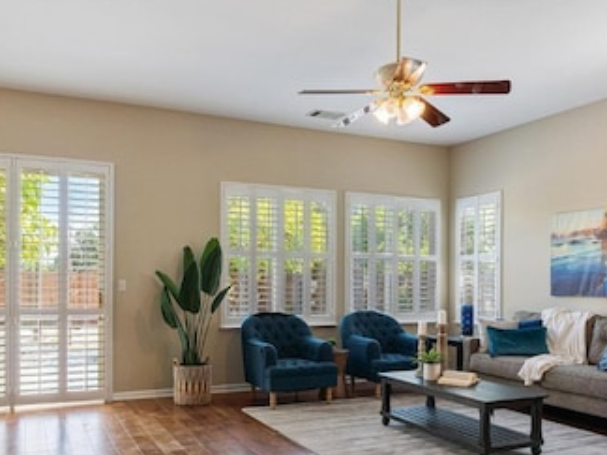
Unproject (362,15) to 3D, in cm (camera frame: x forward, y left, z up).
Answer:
(423, -39, 144)

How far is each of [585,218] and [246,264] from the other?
3588 mm

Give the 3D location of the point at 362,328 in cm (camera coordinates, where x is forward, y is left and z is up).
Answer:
(667, -67, -120)

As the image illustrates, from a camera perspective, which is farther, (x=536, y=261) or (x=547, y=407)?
(x=536, y=261)

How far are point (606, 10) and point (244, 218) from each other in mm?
3839

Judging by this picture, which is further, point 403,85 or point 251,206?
point 251,206

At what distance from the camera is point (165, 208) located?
6.14 meters

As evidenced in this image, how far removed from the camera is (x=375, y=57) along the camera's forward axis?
4973 mm

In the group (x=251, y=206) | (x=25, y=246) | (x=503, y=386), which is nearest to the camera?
(x=503, y=386)

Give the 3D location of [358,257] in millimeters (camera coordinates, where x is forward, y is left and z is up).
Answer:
(7254, -671, -400)

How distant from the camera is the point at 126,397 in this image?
18.6 ft

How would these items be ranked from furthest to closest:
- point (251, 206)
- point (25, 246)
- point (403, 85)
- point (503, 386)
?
point (251, 206)
point (25, 246)
point (503, 386)
point (403, 85)

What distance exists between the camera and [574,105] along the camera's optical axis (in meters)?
6.35

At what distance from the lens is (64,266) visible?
18.2 feet

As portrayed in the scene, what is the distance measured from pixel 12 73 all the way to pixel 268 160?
282 centimetres

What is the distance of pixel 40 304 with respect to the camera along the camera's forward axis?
17.7 ft

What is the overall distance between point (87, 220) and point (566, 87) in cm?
479

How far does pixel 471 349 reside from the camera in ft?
20.6

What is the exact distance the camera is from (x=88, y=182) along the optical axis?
228 inches

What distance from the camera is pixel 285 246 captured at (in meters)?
6.82

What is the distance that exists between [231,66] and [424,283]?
13.3ft

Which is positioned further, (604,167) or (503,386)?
(604,167)

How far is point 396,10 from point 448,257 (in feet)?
14.6
